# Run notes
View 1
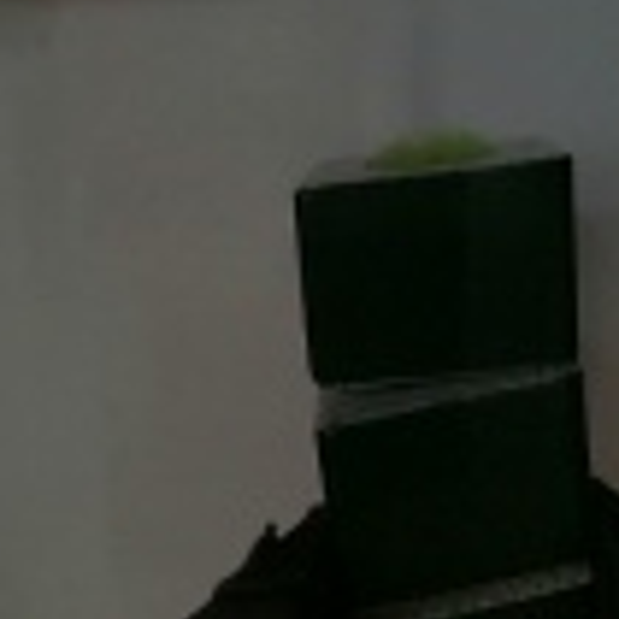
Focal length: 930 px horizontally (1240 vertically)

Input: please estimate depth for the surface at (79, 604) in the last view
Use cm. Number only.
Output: 23.7
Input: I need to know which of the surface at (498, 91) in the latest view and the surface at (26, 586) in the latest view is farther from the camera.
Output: surface at (26, 586) in the latest view
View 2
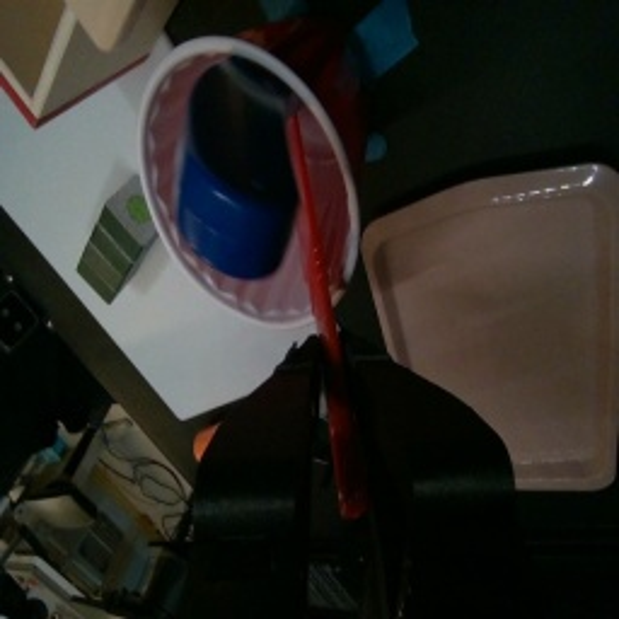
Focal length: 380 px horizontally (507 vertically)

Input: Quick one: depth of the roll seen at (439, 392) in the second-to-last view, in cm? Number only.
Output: 11.8
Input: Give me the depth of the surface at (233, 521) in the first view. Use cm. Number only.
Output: 21.8
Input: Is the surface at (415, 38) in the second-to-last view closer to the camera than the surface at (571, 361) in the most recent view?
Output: Yep
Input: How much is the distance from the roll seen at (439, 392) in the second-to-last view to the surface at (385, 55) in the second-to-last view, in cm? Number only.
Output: 8.7
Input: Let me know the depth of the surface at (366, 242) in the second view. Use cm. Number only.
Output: 26.1
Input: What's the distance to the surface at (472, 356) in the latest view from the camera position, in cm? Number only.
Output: 29.3
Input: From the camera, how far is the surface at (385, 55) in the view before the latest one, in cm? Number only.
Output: 19.2
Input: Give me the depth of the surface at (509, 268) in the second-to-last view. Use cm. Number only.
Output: 11.6
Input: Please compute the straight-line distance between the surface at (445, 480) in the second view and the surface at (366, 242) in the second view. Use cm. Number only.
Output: 20.0
